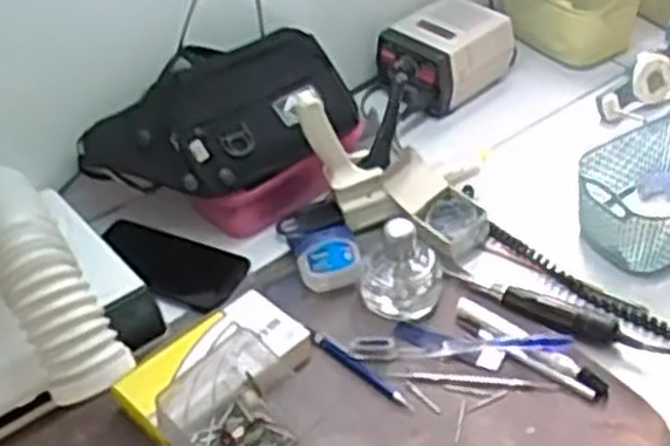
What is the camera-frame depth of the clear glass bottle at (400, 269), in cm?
85.0
